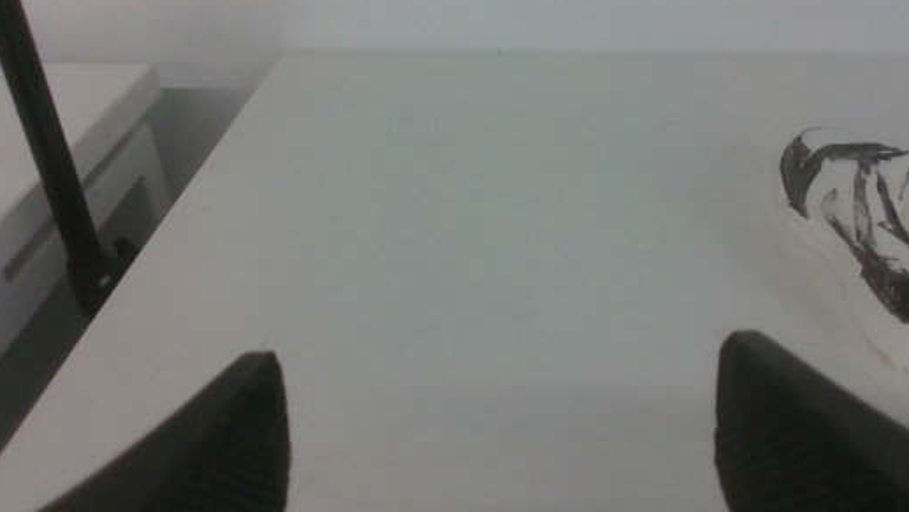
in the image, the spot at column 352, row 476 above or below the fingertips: Below.
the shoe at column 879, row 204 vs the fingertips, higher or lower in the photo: Higher.
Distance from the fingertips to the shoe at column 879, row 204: 26.0 centimetres.
